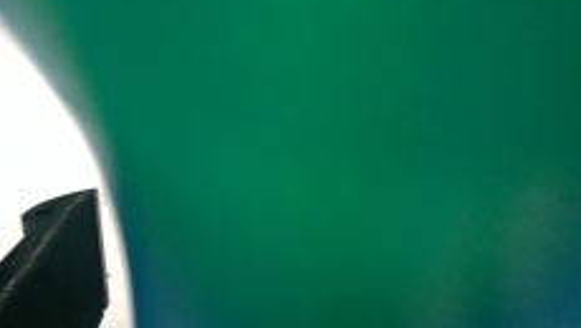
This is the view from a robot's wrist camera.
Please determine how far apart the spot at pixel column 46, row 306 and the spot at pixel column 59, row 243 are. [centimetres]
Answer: Around 1.0 centimeters.
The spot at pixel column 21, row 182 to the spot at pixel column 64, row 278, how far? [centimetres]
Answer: Around 16.3 centimeters.
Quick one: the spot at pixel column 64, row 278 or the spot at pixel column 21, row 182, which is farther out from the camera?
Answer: The spot at pixel column 21, row 182.
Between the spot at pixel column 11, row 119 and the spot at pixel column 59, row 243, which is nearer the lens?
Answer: The spot at pixel column 59, row 243.
